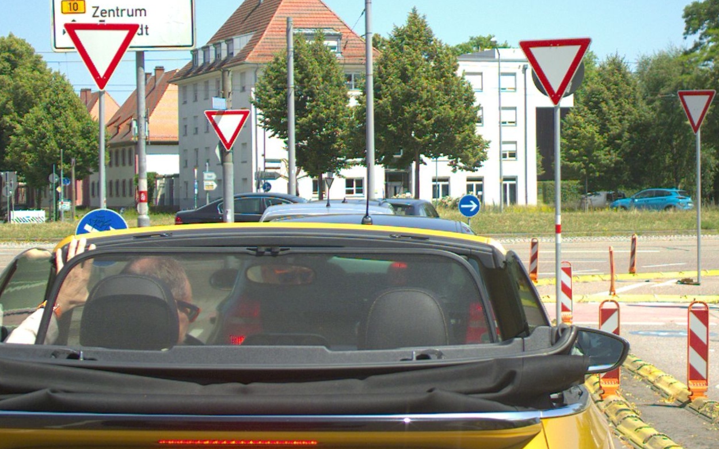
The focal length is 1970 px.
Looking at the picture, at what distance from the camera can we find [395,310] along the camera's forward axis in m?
4.64

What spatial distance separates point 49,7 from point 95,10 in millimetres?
613

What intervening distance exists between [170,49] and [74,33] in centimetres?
124

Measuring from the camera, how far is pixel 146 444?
11.9 ft

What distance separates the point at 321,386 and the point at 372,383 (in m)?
0.73

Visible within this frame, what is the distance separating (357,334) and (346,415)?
94cm

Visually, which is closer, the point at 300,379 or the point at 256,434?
the point at 256,434

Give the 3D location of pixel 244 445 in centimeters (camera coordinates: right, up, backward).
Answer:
(-21, -40, -361)

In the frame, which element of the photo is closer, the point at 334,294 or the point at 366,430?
the point at 366,430

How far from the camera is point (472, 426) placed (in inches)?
145

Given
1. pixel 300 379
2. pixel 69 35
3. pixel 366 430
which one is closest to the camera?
pixel 366 430

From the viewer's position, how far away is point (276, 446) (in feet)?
11.9

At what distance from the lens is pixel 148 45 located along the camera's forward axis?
21445 mm

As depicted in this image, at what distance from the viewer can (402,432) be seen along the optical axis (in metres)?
3.65

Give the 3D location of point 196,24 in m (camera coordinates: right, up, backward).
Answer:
(-2.12, 2.58, -25.60)

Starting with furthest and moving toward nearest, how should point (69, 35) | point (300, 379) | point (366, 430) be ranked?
point (69, 35)
point (300, 379)
point (366, 430)

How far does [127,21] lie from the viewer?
25.4m

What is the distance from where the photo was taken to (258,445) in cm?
359

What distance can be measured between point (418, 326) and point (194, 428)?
115cm

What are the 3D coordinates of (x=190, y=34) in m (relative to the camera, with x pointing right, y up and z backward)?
(-2.19, 2.44, -25.58)

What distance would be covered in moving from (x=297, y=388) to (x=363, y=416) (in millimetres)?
155

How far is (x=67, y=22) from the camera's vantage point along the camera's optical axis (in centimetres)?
2499
